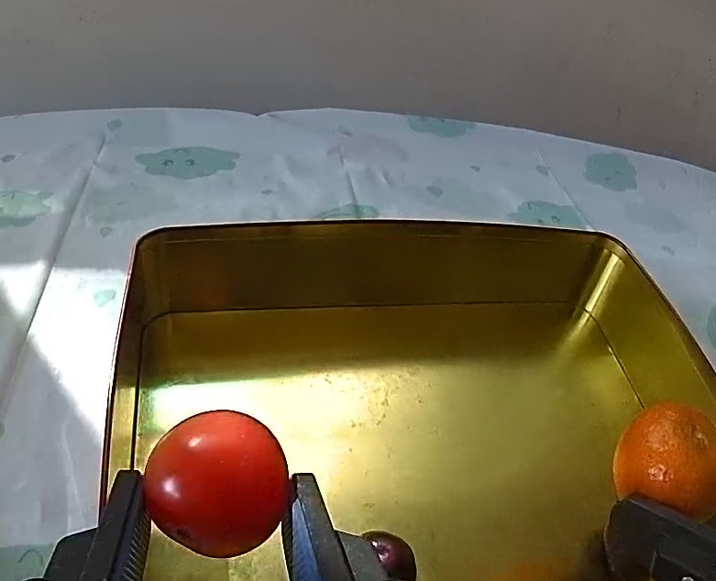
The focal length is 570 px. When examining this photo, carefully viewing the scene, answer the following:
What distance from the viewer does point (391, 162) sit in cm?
39.0

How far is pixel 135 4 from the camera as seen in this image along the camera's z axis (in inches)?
18.25

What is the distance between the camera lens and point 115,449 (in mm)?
151

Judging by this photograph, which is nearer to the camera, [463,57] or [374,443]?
[374,443]

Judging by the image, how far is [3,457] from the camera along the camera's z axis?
0.177 meters

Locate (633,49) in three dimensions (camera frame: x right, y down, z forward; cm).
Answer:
(33.1, -27.4, 55.2)

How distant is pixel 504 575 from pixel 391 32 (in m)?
0.492

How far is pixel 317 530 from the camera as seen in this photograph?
94mm

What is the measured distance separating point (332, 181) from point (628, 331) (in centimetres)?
20.2

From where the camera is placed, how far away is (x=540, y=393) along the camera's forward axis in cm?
25.1

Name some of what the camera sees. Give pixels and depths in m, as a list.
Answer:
- red tomato (217, 479): 0.099 m
- gold square tin (391, 263): 0.254 m

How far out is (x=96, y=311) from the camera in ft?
0.804

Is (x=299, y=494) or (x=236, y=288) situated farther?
(x=236, y=288)

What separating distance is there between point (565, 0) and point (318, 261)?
0.469 metres

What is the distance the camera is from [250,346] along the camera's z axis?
243mm

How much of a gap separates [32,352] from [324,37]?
16.64 inches

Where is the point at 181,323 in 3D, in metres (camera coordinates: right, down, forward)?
(-0.079, 0.015, 0.244)

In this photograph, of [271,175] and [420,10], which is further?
[420,10]
